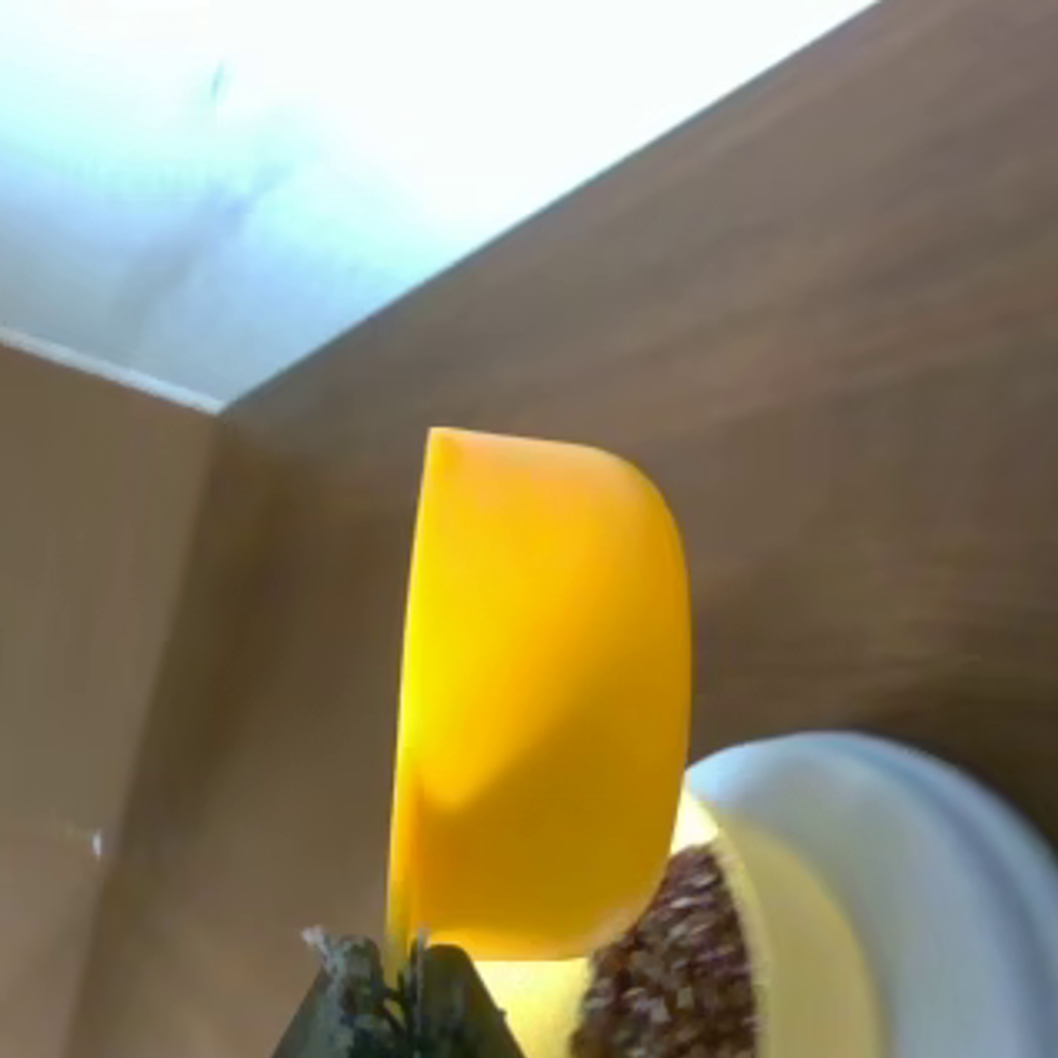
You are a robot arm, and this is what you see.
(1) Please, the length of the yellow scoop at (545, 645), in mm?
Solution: 58 millimeters
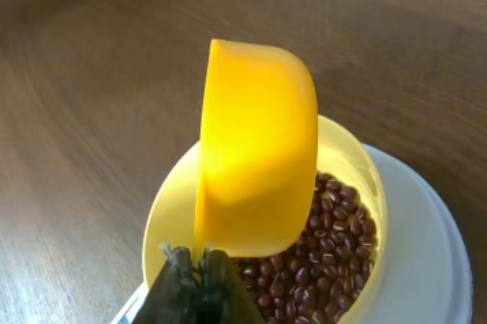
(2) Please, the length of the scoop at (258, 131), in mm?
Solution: 59 millimeters
